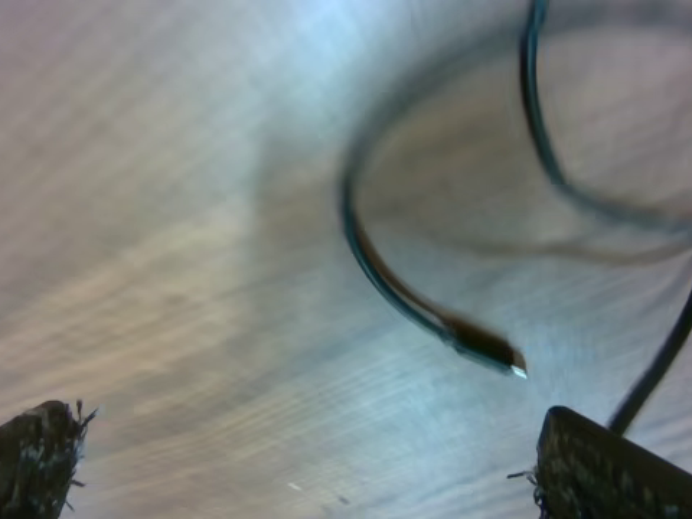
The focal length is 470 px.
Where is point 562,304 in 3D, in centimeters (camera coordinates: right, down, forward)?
(8.0, 1.7, 17.8)

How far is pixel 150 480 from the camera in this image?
238 mm

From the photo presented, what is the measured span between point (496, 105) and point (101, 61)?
13.4 centimetres

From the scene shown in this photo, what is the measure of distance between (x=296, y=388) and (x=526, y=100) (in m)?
0.14

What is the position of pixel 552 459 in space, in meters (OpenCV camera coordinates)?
(0.040, 0.039, 0.094)

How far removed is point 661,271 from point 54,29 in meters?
0.23

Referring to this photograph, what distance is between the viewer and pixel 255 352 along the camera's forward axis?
7.82 inches

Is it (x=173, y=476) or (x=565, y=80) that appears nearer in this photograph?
(x=565, y=80)

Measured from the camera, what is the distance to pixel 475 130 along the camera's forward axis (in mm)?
155

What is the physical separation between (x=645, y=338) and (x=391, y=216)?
105 millimetres

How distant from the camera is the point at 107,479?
240 millimetres

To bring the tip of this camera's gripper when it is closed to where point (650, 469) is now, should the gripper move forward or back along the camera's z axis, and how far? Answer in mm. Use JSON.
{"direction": "back", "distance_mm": 23}

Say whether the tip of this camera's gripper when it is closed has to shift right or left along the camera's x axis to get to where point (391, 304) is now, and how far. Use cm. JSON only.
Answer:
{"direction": "right", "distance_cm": 2.4}

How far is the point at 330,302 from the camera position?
186 mm

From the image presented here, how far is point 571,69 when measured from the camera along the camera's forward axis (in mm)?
146

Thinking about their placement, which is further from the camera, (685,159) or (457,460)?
(457,460)

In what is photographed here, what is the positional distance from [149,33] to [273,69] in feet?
0.14

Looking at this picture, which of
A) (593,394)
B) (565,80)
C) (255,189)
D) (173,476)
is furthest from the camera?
(173,476)

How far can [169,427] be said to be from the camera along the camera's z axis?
0.22 m

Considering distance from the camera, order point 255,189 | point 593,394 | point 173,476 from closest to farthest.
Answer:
point 255,189 < point 593,394 < point 173,476

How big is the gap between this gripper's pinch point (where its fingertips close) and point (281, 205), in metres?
0.10

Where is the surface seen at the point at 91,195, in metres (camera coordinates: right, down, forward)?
(-0.099, -0.025, 0.176)

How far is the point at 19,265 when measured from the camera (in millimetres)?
192

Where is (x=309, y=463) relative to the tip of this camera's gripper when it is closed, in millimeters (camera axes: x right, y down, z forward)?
(-11, 63, 127)

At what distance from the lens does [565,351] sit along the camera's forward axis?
0.18m

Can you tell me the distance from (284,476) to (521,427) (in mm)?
112

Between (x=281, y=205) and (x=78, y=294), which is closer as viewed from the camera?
(x=281, y=205)
